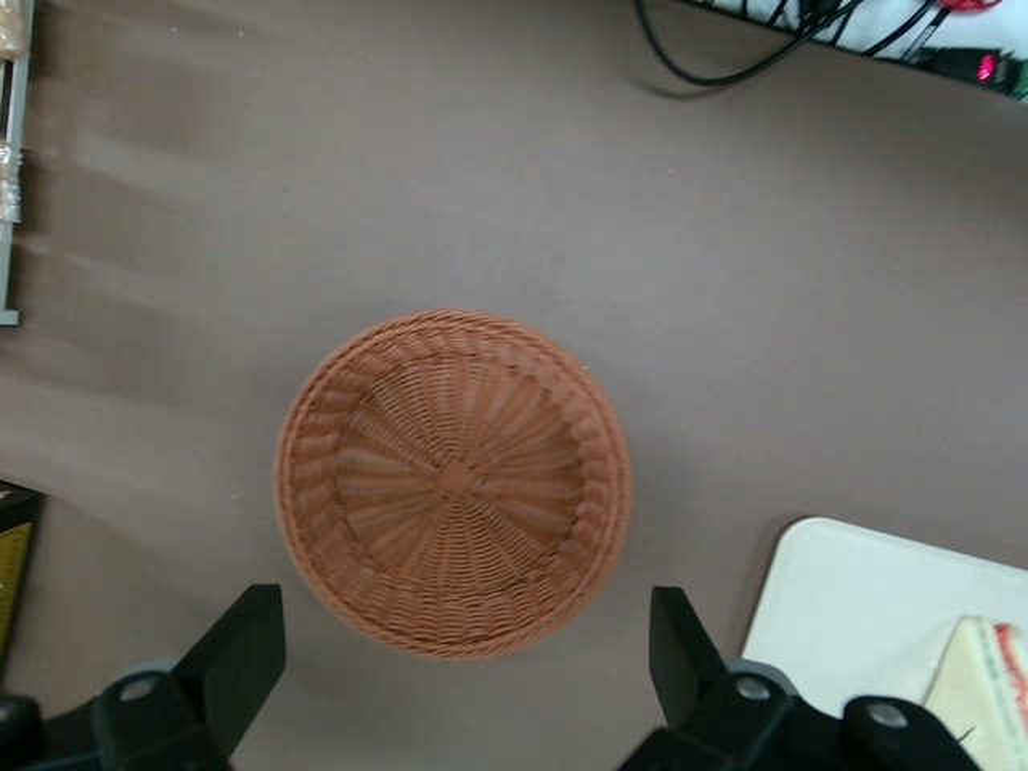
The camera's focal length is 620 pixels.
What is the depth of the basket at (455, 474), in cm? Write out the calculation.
Actual size ≈ 29.0 cm
Opposite edges: (277, 484), (630, 484)
Size in the image = 630 - 277 = 353 px
Distance = focal length · actual size / size in the image = 620 · 29.0 / 353 = 50.9 cm
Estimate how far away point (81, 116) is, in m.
0.542
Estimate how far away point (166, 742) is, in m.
0.087
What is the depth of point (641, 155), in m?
0.531
